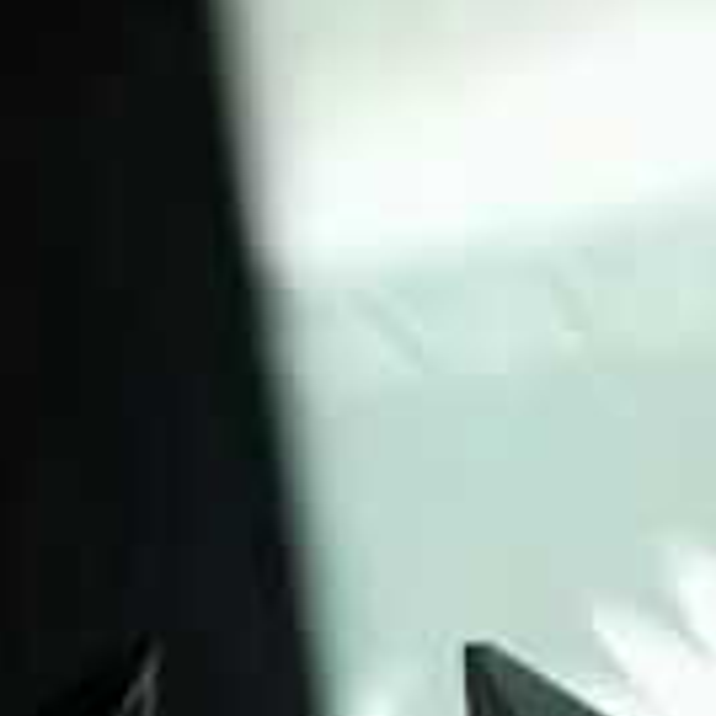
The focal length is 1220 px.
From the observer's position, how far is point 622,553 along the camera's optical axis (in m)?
0.252

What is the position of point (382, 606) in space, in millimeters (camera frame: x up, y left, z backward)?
(-58, -6, -282)

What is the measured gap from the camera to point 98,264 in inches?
10.93

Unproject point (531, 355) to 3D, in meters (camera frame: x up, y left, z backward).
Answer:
(0.000, -0.034, -0.245)

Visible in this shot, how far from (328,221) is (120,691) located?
11.5cm

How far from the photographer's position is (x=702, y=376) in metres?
0.232

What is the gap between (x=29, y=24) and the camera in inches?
10.29

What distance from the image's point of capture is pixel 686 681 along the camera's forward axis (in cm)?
25.8

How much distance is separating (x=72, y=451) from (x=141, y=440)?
0.072 ft

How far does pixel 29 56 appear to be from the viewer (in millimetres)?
264

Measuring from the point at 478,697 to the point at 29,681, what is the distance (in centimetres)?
20.0

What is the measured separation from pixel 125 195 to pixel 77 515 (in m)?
0.089

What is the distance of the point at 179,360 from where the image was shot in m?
0.279

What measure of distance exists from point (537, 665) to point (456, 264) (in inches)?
3.67

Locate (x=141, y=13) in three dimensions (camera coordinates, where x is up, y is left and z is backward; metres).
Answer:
(0.069, 0.044, -0.251)

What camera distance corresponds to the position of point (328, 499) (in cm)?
27.7

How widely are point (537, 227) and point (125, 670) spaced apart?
4.50 inches

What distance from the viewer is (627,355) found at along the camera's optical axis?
0.237 meters
